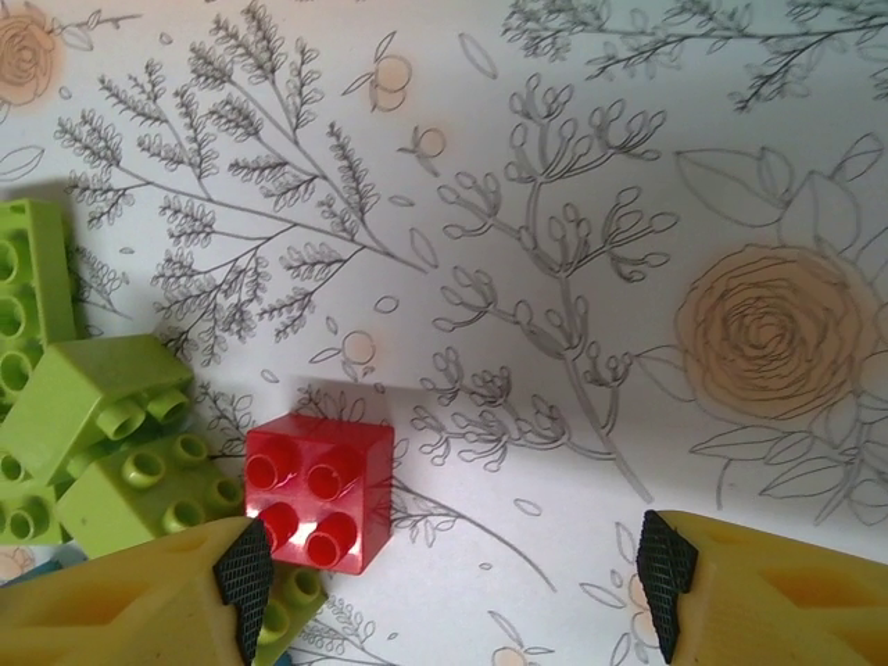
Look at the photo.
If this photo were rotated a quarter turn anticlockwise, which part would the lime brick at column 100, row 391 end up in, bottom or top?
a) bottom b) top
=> a
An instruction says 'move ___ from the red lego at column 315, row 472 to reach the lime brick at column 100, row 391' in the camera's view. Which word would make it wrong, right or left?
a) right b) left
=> a
